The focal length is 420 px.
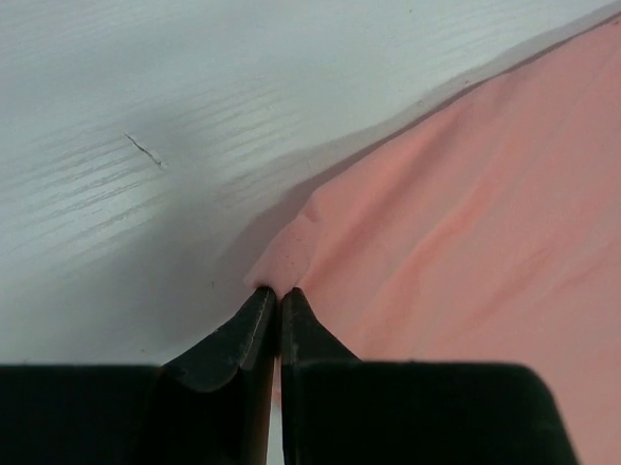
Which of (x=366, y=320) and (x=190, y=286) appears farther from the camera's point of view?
(x=366, y=320)

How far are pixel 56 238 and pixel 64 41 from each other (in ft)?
0.24

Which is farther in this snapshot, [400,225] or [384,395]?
[400,225]

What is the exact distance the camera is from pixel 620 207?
0.779ft

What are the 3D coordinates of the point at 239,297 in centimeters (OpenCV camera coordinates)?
(-3.1, 2.9, 18.0)

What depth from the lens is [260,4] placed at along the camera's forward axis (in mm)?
166

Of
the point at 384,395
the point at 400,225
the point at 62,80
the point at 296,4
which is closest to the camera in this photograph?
the point at 384,395

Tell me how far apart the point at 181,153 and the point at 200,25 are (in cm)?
5.0

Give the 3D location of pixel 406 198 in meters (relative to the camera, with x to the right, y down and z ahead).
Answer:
(0.045, -0.016, 0.195)

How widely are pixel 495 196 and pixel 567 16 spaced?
93mm

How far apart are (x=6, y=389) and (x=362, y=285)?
17.2 centimetres

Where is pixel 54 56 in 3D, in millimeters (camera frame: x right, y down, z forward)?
(-93, -64, 147)

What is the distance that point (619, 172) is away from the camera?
233 millimetres

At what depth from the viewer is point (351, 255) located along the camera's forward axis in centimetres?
19.2

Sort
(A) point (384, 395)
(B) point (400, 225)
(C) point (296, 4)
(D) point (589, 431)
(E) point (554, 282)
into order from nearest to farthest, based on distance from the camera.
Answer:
(A) point (384, 395)
(C) point (296, 4)
(B) point (400, 225)
(E) point (554, 282)
(D) point (589, 431)

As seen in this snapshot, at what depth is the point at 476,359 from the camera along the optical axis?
22.4cm

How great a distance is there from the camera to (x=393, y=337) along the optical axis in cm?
20.6

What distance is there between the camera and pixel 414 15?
185 mm

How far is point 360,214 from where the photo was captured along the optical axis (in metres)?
0.19

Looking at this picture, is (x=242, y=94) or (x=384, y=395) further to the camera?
(x=242, y=94)

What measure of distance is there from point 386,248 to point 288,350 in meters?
0.12

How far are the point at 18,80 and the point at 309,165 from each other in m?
0.11

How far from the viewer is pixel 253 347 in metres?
0.09
